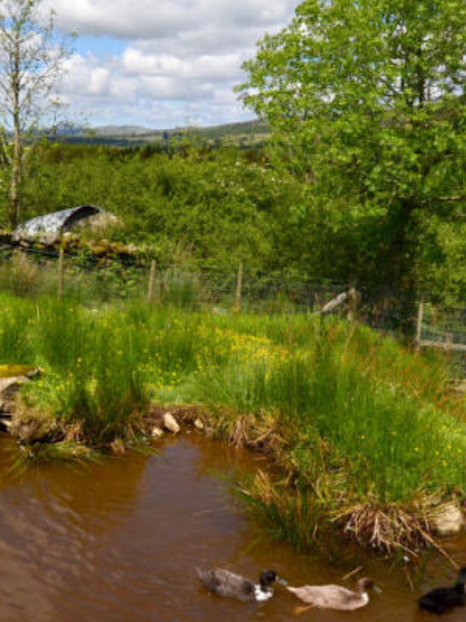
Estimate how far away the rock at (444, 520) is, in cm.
541.8
